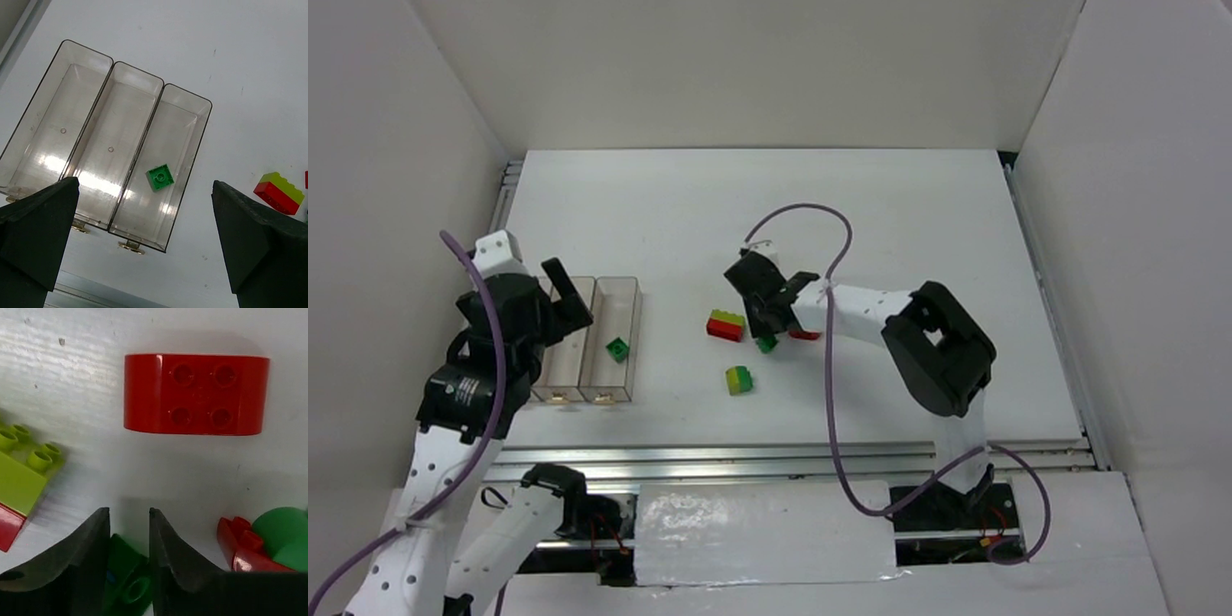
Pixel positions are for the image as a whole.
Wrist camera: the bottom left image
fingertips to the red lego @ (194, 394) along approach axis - 2.8 cm.
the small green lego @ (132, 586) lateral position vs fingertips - Right: 0.2 cm.
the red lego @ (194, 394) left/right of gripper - Right.
